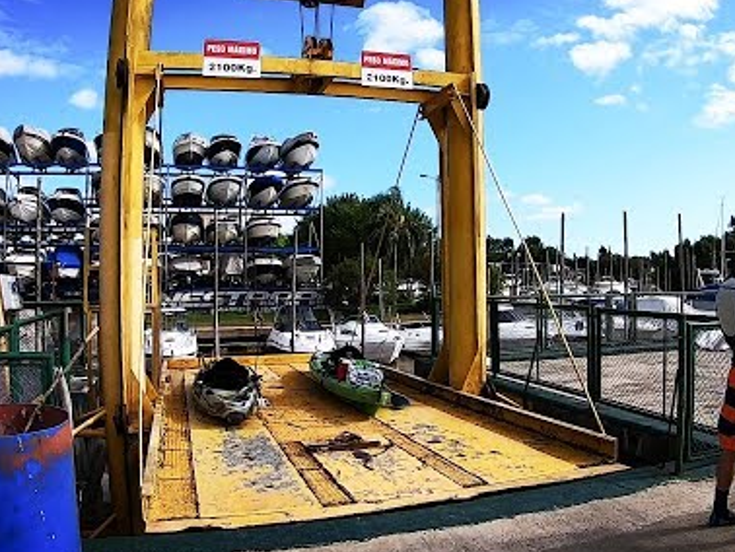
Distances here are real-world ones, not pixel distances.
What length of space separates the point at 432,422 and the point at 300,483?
7.96 ft

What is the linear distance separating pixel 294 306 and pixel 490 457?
9.81m

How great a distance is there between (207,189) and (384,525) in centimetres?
1267

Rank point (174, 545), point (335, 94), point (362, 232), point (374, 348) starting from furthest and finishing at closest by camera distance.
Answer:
point (362, 232) → point (374, 348) → point (335, 94) → point (174, 545)

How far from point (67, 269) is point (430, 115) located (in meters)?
10.3

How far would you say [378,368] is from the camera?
871cm

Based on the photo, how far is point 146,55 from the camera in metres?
7.02

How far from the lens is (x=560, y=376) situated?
1138 centimetres

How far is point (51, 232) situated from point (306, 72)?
11.0 m

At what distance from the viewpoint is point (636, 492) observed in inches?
222

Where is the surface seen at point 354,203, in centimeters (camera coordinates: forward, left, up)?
(5240, 88, 518)

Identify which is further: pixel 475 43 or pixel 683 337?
pixel 475 43

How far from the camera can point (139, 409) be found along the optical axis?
628 cm

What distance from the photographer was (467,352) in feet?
29.5

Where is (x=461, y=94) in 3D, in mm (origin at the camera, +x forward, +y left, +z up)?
(8460, -1086, 2092)

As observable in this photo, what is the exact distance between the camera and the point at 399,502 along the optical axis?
5.40 metres

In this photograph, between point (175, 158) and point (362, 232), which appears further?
point (362, 232)

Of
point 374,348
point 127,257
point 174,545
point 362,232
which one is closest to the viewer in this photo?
point 174,545

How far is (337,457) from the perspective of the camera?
21.8 ft

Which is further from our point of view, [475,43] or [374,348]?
[374,348]

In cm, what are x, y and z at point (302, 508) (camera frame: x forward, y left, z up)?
(531, 46, -166)

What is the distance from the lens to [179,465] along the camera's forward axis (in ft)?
21.5

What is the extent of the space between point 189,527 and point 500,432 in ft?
11.8
